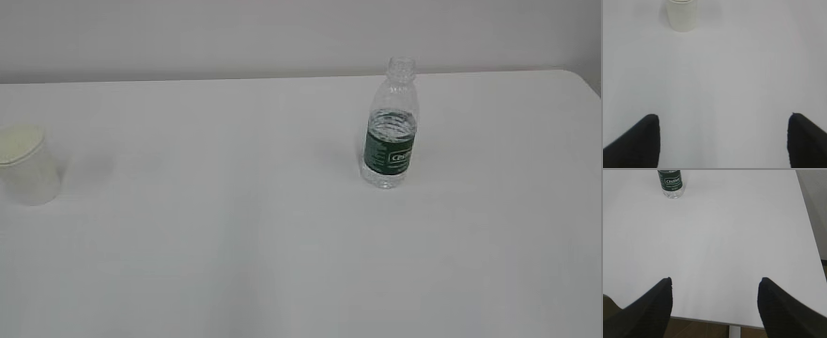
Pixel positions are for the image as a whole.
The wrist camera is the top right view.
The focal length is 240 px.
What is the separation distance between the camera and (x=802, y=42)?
0.498 m

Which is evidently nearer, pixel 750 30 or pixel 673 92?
pixel 673 92

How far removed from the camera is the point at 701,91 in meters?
0.417

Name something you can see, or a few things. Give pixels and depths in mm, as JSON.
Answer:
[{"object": "cup", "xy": [681, 3], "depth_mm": 422}]

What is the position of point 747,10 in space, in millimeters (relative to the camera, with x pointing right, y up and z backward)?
(73, 166, -541)

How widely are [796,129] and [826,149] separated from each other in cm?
2.2

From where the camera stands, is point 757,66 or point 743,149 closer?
point 743,149

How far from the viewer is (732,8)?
0.542 m

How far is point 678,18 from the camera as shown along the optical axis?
45.9 centimetres

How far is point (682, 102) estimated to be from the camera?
0.404 m

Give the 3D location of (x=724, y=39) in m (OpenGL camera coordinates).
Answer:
(0.021, 0.092, -0.490)

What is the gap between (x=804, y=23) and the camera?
0.531 m

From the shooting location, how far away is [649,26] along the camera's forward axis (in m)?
0.494

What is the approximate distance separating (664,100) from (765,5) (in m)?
0.328

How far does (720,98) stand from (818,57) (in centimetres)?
21.8

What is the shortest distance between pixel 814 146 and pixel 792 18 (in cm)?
49.8

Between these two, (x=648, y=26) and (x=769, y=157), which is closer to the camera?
(x=769, y=157)

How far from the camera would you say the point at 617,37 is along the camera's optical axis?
0.471 m
